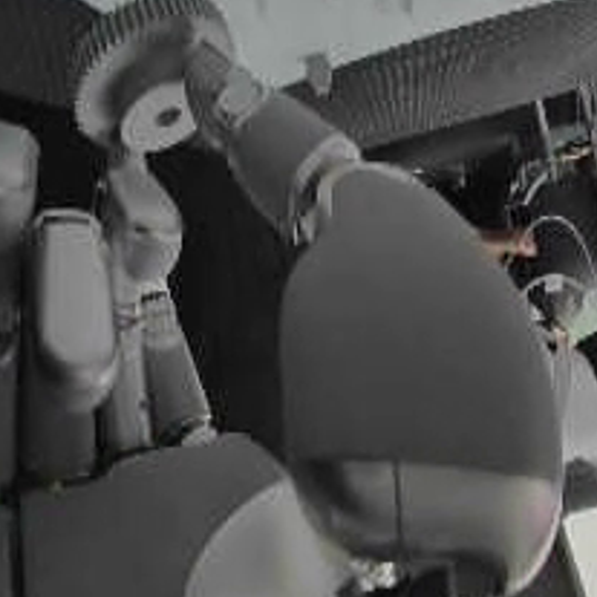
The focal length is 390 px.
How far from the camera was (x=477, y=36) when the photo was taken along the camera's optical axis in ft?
1.031

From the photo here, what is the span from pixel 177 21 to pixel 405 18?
0.723 ft

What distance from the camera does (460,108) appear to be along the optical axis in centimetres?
56.7

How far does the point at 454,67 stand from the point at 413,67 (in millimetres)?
60

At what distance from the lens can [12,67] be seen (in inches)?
7.27

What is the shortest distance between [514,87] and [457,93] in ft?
0.360

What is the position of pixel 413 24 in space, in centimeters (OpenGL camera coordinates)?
(9.7, 16.5, -26.9)

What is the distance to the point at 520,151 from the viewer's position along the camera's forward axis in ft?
4.449

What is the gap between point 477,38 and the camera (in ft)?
1.056

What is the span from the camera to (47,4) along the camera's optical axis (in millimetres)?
145

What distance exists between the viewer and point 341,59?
1.006 feet

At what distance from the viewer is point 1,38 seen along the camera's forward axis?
0.154 m

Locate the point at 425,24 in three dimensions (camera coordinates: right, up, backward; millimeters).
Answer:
(108, 167, -272)
